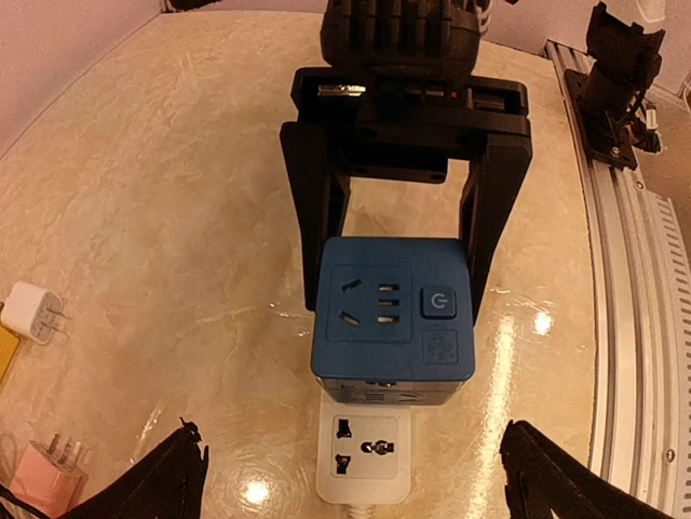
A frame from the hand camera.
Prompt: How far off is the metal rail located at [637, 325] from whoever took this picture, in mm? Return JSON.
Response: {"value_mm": 245}

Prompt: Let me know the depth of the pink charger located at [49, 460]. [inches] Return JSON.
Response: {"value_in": 6.7}

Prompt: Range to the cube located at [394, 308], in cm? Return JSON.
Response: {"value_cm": 13.7}

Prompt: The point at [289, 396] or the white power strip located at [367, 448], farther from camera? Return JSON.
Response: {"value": "point at [289, 396]"}

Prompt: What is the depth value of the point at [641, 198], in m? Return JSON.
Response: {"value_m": 0.319}

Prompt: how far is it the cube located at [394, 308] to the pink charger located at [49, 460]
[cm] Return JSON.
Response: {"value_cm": 24.0}

